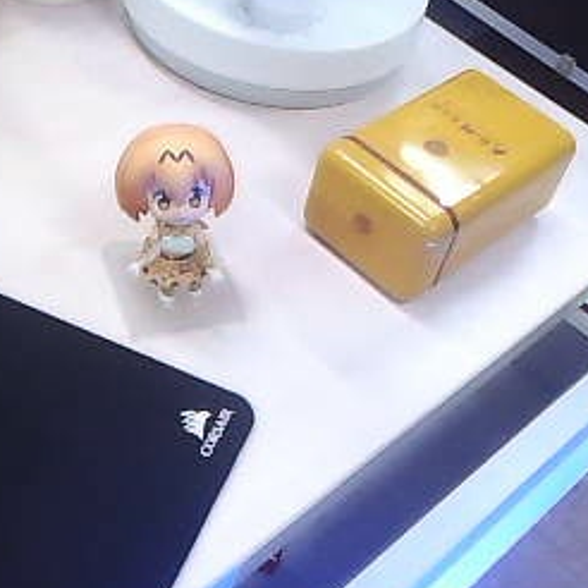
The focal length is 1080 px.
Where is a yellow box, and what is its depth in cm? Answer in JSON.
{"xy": [448, 173], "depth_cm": 57.0}
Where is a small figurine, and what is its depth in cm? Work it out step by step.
Position in the image: (175, 178)
Endpoints: (174, 125), (174, 292)
Span in the image = 292 - 125 = 167 px
Actual span ~ 8.3 cm
Distance from the camera = focal length * actual span / span in the image = 1080 * 8.3 / 167 = 53.7 cm
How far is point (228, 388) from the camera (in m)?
0.524
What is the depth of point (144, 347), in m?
0.532
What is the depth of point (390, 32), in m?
0.675
